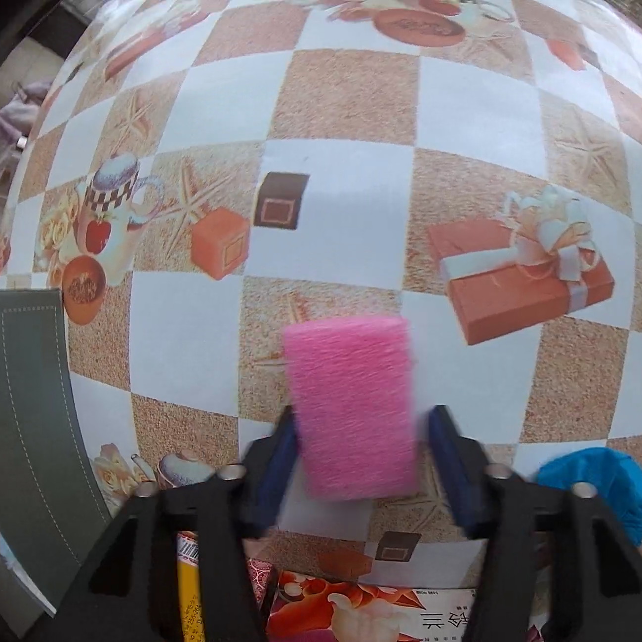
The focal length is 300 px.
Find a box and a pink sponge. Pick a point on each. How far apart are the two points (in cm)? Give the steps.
Box: pixel (219, 237), depth ≈ 11.6 cm
Pink sponge: pixel (348, 369), depth ≈ 10.2 cm
Offset across the image ≈ 7.9 cm
Depth offset = 11.6 - 10.2 = 1.4 cm
Straight-line distance = sqrt(offset across the image^2 + depth offset^2) = sqrt(7.9^2 + 1.4^2) = 8.0 cm
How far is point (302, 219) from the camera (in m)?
0.115
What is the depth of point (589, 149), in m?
0.107
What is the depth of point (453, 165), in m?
0.112
